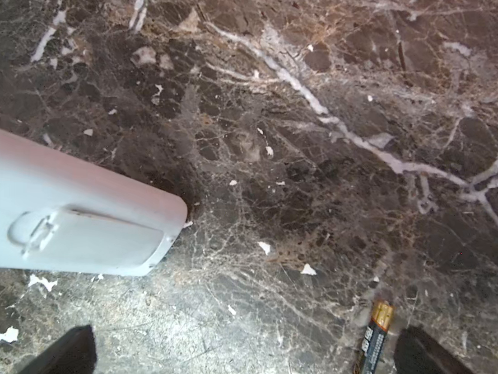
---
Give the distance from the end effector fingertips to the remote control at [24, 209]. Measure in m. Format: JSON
{"result_m": 0.086}

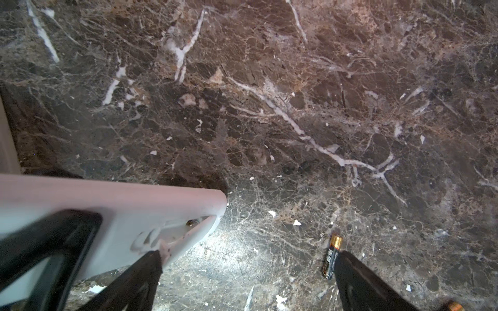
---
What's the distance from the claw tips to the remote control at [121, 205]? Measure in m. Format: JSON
{"result_m": 0.066}

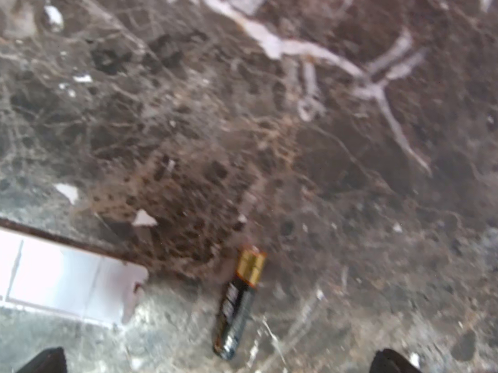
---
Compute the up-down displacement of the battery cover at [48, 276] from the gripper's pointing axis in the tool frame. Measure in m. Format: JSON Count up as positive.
{"up_m": 0.013}

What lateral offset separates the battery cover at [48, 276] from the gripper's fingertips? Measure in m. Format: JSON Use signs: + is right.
{"right_m": -0.059}

